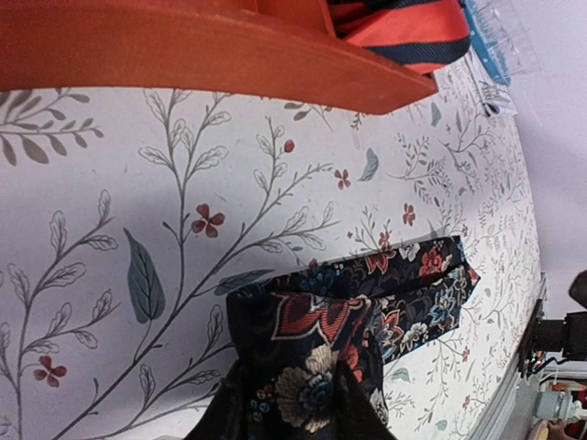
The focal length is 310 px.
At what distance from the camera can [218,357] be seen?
11.9 cm

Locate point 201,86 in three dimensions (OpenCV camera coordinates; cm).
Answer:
(-3.9, -5.7, 12.5)

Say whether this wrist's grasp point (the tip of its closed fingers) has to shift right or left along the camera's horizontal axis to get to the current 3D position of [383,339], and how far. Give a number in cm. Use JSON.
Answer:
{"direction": "right", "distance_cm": 5.1}

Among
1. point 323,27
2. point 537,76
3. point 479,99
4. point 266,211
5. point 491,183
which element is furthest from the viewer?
point 537,76

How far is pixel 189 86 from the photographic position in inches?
4.84

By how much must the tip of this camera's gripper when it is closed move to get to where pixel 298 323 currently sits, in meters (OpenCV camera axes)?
(0.002, -0.023, -0.014)

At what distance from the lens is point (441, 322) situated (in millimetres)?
199

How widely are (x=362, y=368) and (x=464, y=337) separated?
21.3cm

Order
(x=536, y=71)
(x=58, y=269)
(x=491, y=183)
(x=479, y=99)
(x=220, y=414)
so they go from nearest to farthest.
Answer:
(x=220, y=414), (x=58, y=269), (x=491, y=183), (x=479, y=99), (x=536, y=71)

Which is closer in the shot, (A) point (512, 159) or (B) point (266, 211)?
(B) point (266, 211)

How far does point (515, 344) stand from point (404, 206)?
388mm

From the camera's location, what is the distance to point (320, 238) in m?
0.159

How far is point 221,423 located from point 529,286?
0.609 metres

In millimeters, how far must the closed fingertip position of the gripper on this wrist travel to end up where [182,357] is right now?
46

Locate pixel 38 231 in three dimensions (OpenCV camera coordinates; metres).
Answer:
(-0.088, 0.005, 0.085)

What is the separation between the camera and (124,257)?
103mm

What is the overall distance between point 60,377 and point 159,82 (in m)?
0.120

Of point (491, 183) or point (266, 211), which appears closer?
point (266, 211)

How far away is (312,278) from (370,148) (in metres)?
0.096

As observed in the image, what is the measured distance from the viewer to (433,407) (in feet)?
0.697

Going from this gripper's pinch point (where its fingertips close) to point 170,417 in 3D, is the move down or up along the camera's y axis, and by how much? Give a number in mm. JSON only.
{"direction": "down", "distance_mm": 29}

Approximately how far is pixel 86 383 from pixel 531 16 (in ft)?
2.934

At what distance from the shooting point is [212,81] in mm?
122

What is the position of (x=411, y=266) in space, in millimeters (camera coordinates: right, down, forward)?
(79, 33, 192)

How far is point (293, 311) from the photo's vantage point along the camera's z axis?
0.264 ft

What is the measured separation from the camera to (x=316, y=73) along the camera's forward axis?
13.1cm
